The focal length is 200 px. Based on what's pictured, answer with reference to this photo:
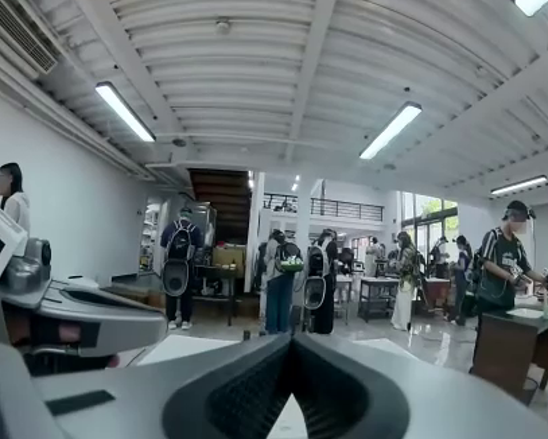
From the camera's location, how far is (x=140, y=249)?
4333mm

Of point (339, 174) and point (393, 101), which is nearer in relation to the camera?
point (393, 101)

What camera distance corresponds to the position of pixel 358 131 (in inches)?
102.76

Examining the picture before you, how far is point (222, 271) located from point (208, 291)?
0.50 meters

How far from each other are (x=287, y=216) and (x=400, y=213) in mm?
2663

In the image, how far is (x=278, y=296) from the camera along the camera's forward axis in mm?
2576

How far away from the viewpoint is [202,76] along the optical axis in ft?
6.22

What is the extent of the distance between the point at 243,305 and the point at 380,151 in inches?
135.76

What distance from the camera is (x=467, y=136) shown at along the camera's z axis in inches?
80.74

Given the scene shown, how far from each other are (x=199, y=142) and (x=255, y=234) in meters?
1.95

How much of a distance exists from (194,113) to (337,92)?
6.041ft

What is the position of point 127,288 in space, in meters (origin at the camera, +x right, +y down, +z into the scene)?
(-2.587, 1.166, 3.059)

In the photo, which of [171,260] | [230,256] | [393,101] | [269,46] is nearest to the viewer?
[269,46]

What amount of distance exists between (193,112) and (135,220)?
2.87m

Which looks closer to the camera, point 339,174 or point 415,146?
point 415,146

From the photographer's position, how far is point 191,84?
6.577ft

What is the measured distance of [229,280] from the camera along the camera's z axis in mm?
3193

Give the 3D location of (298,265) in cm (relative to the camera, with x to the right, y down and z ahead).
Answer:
(29.6, 57.4, 244.5)

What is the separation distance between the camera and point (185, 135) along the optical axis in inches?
103.14

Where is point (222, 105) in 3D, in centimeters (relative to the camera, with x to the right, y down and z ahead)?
(-66.0, -143.8, 239.0)

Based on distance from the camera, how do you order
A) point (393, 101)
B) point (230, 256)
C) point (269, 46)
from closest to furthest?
point (269, 46), point (393, 101), point (230, 256)

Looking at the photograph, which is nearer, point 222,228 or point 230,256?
point 230,256

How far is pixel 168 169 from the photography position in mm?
3842
